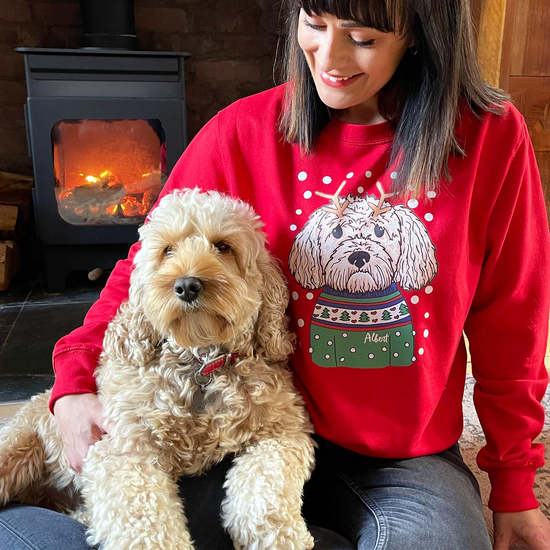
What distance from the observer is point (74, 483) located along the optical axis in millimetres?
1215

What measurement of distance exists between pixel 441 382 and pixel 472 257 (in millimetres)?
261

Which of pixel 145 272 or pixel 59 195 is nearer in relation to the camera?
pixel 145 272

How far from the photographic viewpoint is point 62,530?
40.5 inches

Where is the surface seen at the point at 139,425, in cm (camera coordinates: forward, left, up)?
(104, 24, -27)

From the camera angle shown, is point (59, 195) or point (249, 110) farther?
point (59, 195)

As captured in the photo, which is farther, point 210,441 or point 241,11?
point 241,11

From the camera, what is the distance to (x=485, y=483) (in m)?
1.62

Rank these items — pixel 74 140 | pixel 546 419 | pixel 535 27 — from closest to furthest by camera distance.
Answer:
pixel 546 419, pixel 535 27, pixel 74 140

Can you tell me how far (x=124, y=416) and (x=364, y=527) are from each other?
0.50 metres

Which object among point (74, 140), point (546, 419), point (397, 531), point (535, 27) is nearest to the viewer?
point (397, 531)

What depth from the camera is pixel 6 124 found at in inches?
123

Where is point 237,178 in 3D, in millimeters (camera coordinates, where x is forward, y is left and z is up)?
(1246, 82, 209)

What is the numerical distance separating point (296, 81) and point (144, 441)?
77 centimetres

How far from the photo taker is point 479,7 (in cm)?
238

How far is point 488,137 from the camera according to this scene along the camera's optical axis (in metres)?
1.11

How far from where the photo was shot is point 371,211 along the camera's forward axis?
1121 mm

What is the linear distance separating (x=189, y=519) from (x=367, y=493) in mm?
354

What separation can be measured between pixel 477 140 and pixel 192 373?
2.31 ft

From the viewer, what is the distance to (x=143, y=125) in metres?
2.94

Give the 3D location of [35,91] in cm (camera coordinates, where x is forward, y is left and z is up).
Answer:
(264, 110, 84)

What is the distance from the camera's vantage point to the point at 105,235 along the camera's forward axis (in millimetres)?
2898

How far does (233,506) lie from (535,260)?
76 cm
